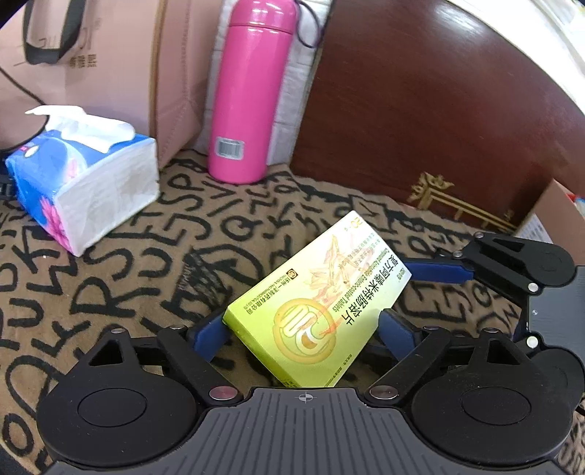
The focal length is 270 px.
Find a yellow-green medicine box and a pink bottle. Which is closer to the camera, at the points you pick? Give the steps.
Yellow-green medicine box: at (309, 317), depth ~ 13.2 cm
Pink bottle: at (260, 30), depth ~ 17.9 cm
Depths: 13.2 < 17.9
Closer: yellow-green medicine box
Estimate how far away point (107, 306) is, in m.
0.137
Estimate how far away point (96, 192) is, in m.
0.146
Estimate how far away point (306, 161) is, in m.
0.312
